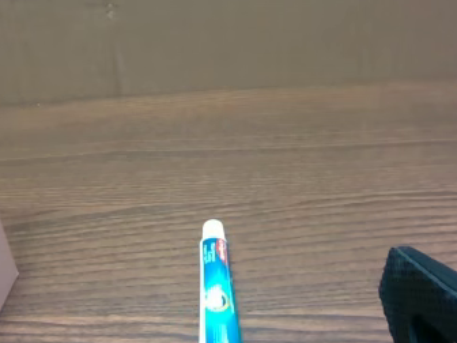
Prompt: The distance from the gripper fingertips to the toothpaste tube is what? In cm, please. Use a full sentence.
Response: Distance from the claw tips to the toothpaste tube is estimated at 20.6 centimeters.

